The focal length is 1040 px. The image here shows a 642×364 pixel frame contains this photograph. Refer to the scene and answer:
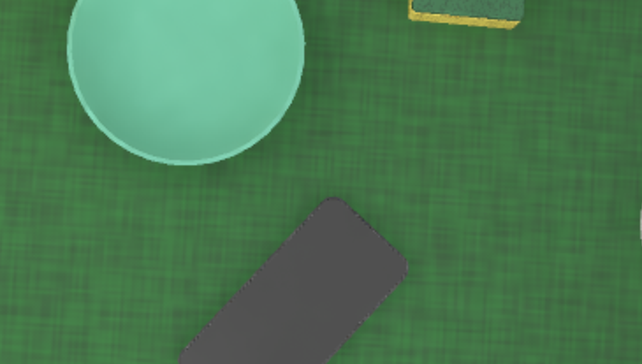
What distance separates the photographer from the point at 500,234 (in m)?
0.70

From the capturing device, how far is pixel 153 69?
701mm

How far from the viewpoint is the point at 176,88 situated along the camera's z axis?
700 mm

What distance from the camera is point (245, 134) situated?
2.234 ft

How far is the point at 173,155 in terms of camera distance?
67.3 centimetres

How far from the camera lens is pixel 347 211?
69.2cm

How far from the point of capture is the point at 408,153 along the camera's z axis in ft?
2.32

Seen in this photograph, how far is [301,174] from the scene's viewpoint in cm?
70.2
